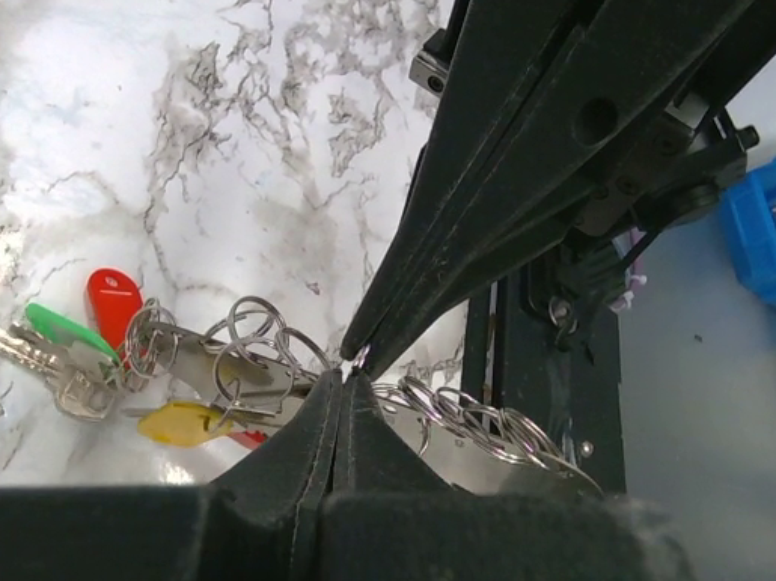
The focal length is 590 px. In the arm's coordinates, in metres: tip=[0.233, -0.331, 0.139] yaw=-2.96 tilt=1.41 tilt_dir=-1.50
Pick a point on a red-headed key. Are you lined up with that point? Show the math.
Red-headed key: pixel (113, 295)
Going straight down, the gripper lands at: (182, 478)
Error right in the image ≈ -0.043 m
Error up in the image ≈ 0.066 m
Image right, in the arm's axes = (cos(yaw), sin(yaw)) = (cos(-2.96), sin(-2.96)) = (-0.984, -0.181)
Image up, in the arm's axes = (-sin(yaw), cos(yaw)) = (0.181, -0.984)
Move = error right × image right + error up × image up = -0.043 × (-0.984, -0.181) + 0.066 × (0.181, -0.984) = (0.054, -0.057) m
New position = tip + move = (0.233, -0.331) + (0.054, -0.057) = (0.287, -0.388) m
Distance to move = √(0.054² + (-0.057)²) = 0.079 m
Lined up (within 0.02 m)? 0.079 ≥ 0.02, so no
